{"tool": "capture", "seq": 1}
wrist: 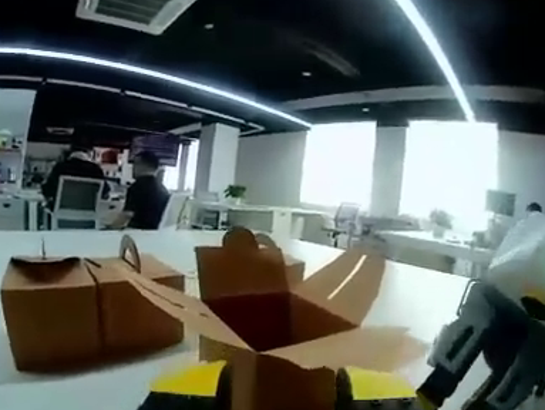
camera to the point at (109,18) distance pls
203 centimeters
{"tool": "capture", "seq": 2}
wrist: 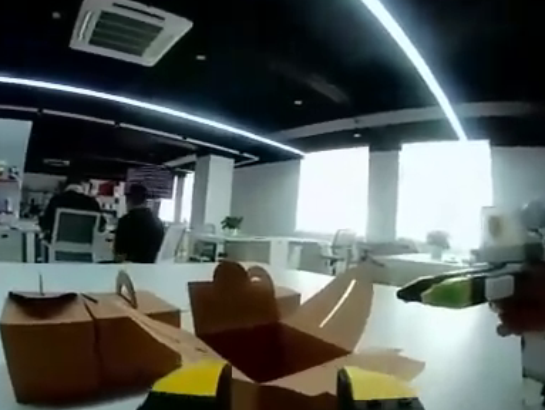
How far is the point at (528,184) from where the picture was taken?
317 centimeters
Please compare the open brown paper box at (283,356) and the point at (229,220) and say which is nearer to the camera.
the open brown paper box at (283,356)
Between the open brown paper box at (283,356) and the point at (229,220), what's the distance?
447 centimeters
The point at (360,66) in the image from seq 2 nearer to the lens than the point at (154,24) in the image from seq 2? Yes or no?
no
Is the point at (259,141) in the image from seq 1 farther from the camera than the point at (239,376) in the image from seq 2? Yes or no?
yes
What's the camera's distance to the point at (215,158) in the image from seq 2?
593 centimeters
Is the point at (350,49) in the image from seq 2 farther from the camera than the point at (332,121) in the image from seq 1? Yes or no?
no
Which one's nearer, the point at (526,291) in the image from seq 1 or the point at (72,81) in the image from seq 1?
the point at (526,291) in the image from seq 1
